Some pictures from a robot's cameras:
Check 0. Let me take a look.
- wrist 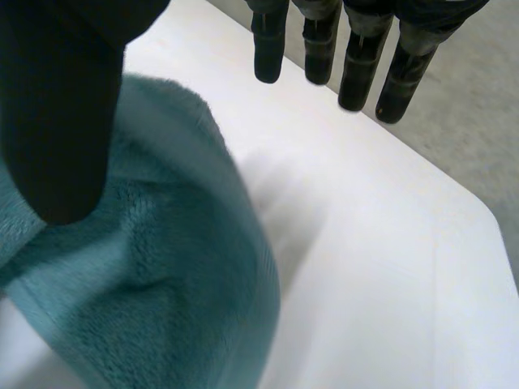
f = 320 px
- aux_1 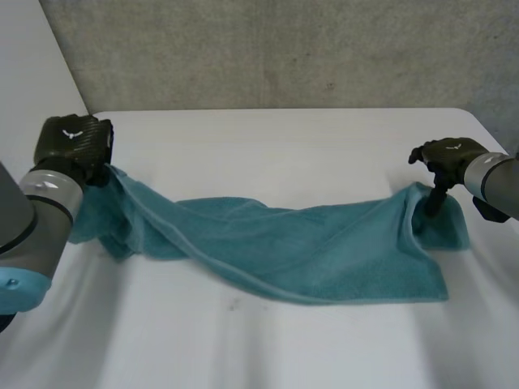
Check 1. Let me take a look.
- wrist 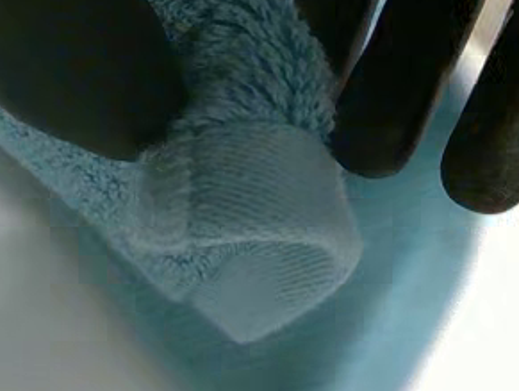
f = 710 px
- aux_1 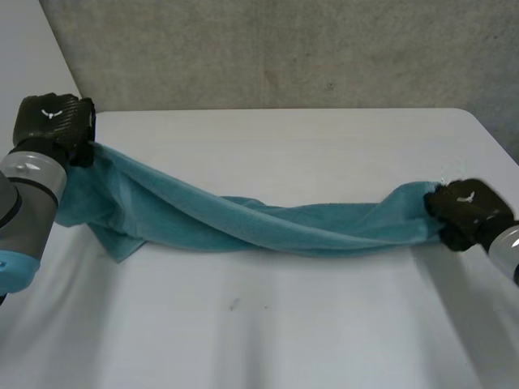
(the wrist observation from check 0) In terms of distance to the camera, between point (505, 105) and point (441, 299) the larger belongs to point (505, 105).
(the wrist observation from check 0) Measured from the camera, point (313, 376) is 19.7 centimeters away.
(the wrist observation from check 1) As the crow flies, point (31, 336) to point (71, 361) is 1.2 centimeters.
